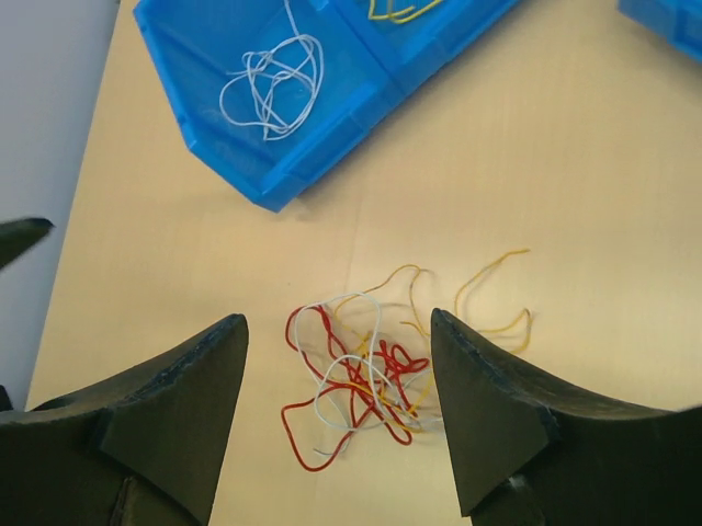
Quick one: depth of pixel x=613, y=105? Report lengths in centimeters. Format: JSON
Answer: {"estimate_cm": 29.0}
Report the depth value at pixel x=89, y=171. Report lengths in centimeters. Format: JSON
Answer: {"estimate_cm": 63.4}
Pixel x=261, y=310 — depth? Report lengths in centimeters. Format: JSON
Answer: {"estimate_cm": 41.8}
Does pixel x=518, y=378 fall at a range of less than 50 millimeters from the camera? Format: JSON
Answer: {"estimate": false}
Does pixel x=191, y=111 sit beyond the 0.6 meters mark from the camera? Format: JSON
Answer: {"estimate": false}
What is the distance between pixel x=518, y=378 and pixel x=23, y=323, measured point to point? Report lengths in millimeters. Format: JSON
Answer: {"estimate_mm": 770}
